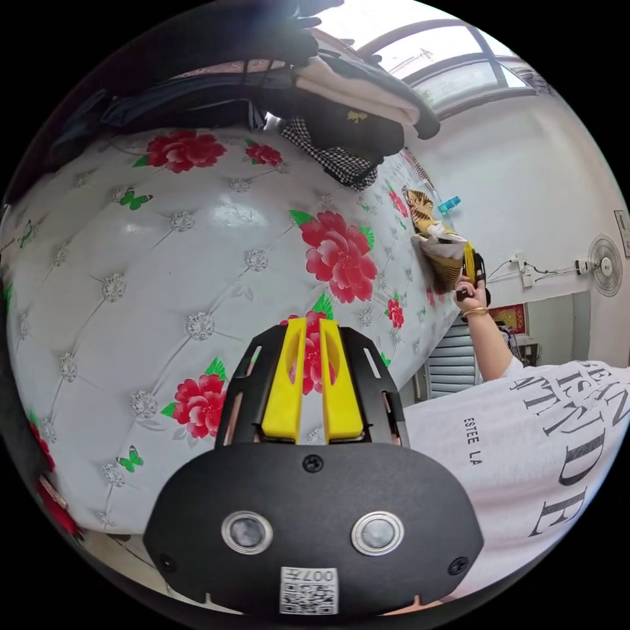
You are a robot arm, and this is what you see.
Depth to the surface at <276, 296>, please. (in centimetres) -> approx. 22.5 centimetres
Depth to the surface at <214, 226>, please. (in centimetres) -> approx. 18.7 centimetres
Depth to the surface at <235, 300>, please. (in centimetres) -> approx. 19.5 centimetres
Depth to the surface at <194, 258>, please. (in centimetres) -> approx. 17.1 centimetres
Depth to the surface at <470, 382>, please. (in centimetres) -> approx. 125.1 centimetres
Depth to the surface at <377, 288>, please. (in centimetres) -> approx. 35.4 centimetres
